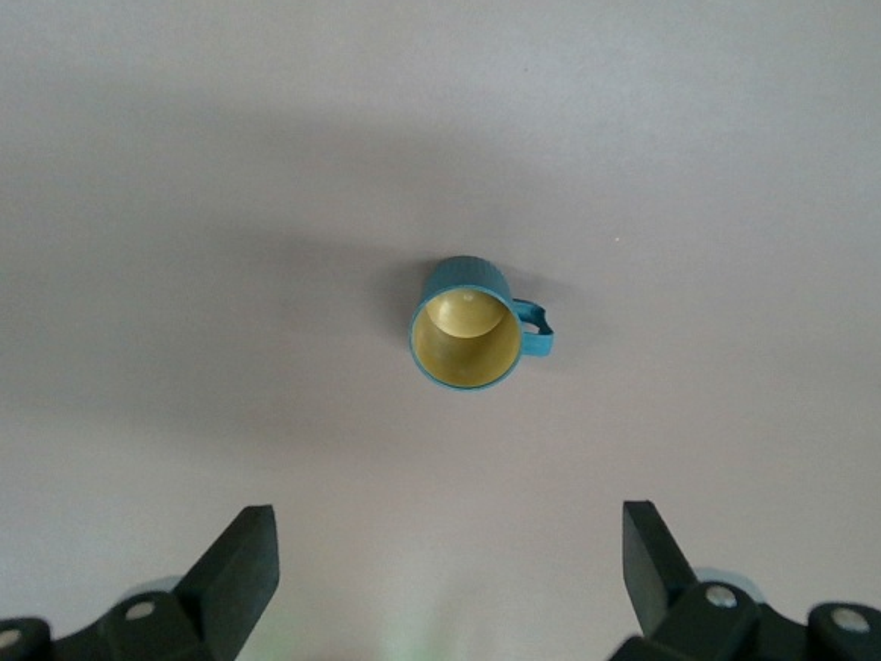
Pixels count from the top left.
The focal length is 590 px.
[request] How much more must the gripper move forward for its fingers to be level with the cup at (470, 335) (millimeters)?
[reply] Approx. 344 mm
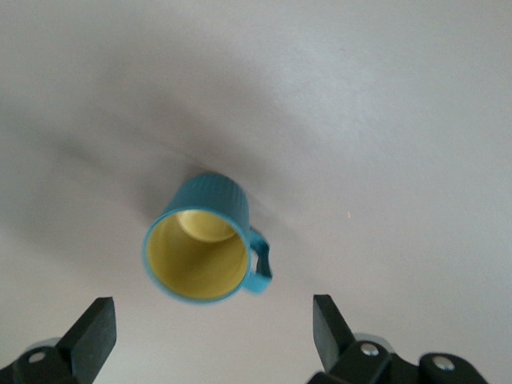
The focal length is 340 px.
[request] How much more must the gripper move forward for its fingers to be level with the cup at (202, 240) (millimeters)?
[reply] Approx. 168 mm
